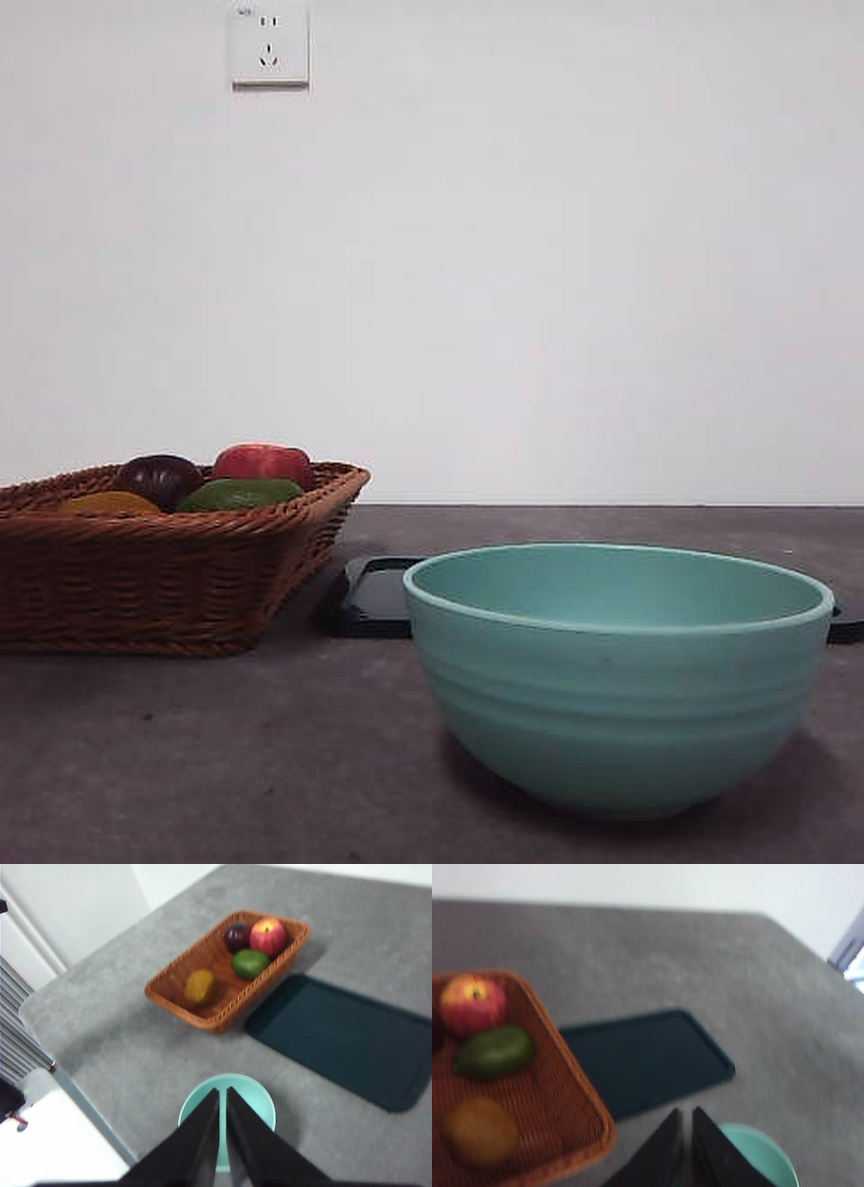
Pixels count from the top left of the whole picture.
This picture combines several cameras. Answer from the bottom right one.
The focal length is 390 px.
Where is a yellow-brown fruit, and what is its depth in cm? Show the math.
Location: (481, 1131)
Edges: (461, 1103), (506, 1160)
Span in pixels = √((506 - 461)² + (1160 - 1103)²) = 73 px
Real span ≈ 6.6 cm
Depth = focal length · real span / span in pixels = 390 · 6.6 / 73 = 35.3 cm
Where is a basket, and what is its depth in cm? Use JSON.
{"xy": [579, 1102], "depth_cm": 41.2}
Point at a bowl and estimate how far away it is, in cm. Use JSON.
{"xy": [763, 1158], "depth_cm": 47.3}
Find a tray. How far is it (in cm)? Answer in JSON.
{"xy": [638, 1061], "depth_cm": 55.9}
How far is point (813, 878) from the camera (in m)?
1.305
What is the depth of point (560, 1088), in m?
0.429
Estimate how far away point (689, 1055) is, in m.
0.608
